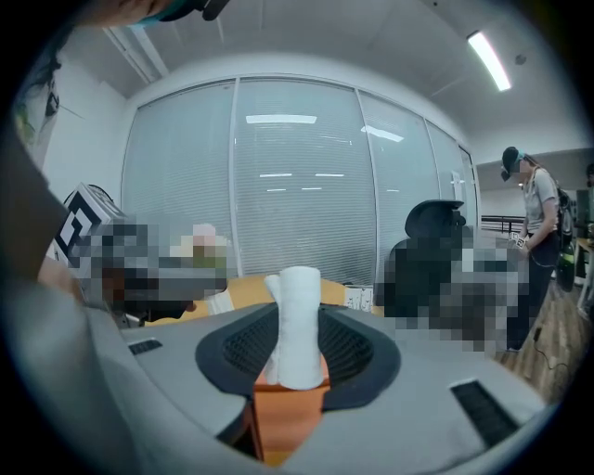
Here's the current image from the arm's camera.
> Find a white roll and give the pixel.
(299,324)
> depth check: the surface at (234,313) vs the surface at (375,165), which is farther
The surface at (375,165)
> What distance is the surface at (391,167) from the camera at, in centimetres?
112.6 centimetres
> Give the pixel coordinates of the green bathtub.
No green bathtub in this image
